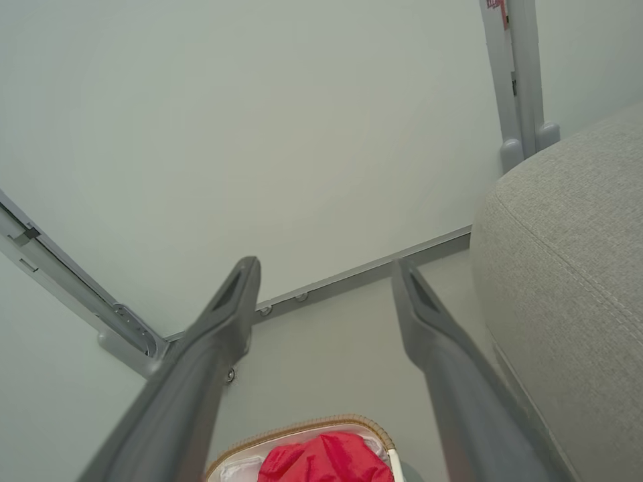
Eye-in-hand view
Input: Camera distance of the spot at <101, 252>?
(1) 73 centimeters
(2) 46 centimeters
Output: (1)
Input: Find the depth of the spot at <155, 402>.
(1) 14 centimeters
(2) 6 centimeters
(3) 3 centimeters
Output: (2)
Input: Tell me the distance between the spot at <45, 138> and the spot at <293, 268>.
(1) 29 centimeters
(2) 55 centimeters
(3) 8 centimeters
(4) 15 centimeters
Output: (2)
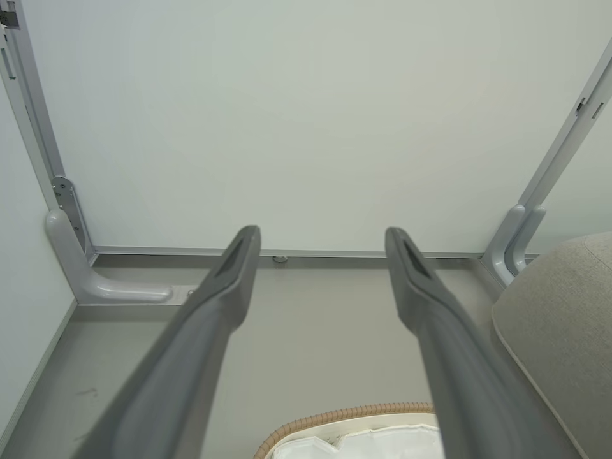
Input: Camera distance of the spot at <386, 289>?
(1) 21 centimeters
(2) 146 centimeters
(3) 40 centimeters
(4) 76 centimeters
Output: (4)
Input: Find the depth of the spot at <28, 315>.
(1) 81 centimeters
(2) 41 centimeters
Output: (2)
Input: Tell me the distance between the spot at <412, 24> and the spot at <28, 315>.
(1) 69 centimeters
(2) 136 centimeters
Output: (1)
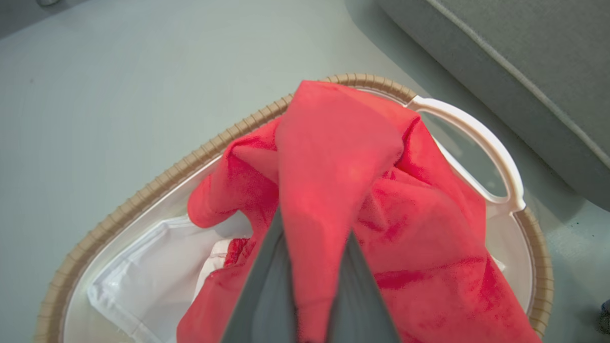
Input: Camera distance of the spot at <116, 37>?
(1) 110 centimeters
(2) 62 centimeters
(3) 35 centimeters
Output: (3)
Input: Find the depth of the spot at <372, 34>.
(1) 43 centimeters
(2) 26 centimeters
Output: (1)
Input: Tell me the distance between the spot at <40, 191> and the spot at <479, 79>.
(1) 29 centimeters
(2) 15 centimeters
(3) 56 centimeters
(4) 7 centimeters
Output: (3)
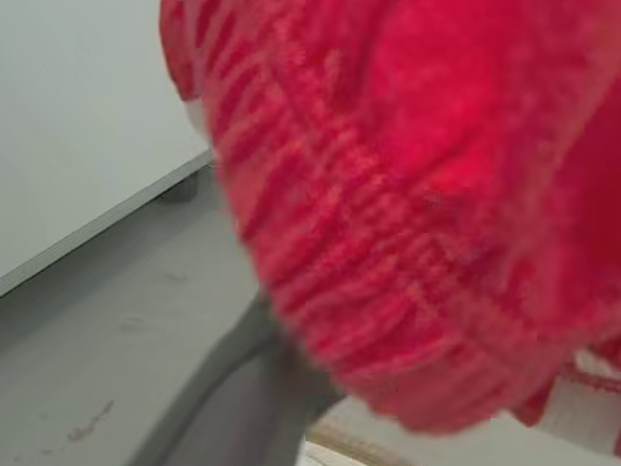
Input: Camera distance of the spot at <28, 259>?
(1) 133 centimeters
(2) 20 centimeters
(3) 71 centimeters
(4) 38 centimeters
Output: (3)
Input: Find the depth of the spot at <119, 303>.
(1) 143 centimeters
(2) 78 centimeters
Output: (2)
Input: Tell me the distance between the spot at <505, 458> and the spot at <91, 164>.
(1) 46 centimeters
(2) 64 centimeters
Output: (1)
